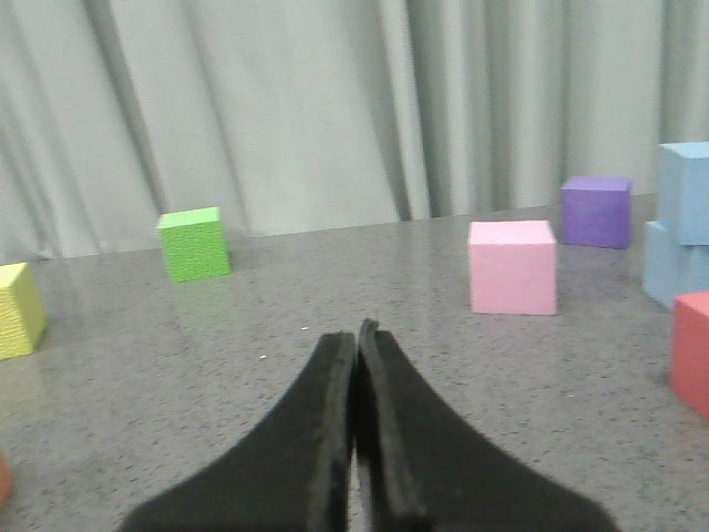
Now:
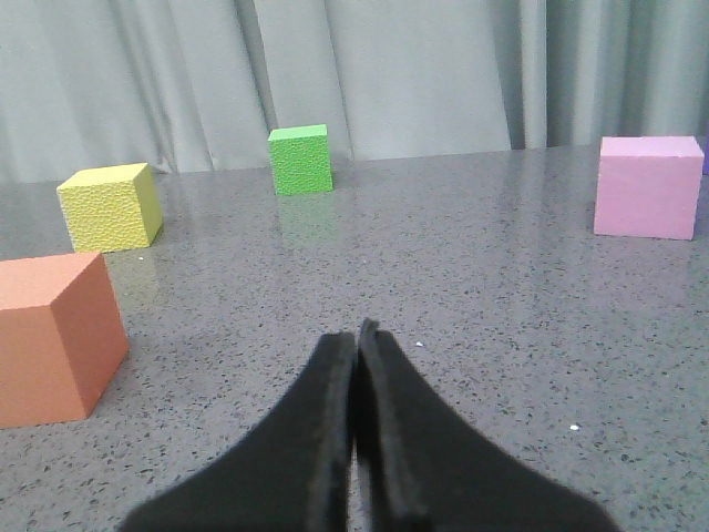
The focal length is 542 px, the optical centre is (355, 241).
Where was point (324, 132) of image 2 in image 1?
[216, 217]
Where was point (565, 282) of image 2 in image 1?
[450, 367]
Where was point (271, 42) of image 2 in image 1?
[160, 127]
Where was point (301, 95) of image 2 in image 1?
[193, 176]
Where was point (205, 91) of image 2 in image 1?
[90, 174]
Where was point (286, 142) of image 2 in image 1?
[178, 229]
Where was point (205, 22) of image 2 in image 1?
[88, 107]
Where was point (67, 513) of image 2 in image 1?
out of view
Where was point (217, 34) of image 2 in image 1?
[102, 119]
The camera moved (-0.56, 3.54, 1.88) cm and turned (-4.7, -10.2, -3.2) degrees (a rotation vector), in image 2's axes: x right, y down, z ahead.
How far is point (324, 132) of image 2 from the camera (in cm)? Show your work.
In image 1: (216, 217)
Lens distortion: small
Corrected for the turn = (216, 217) rotated by (4.7, 10.2, 3.2) degrees = (317, 169)
Disparity in y = 169 - 132 = 37 px
Pixels from centre = 169 - 241 = -72 px
Depth = (focal length * move down - pixels from centre * move ahead) / disparity = (542 * 3.54 - (-72) * 1.88) / 37 = (1918.68 - (-135.36)) / 37 = 2054.04 / 37 = 55.5 cm
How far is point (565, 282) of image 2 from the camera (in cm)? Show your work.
In image 1: (450, 367)
Lens distortion: small
Corrected for the turn = (450, 367) rotated by (4.7, 10.2, 3.2) degrees = (545, 334)
Disparity in y = 334 - 282 = 52 px
Pixels from centre = 334 - 241 = 93 px
Depth = (focal length * move down - pixels from centre * move ahead) / disparity = (542 * 3.54 - 93 * 1.88) / 52 = (1918.68 - 174.84) / 52 = 1743.84 / 52 = 33.5 cm
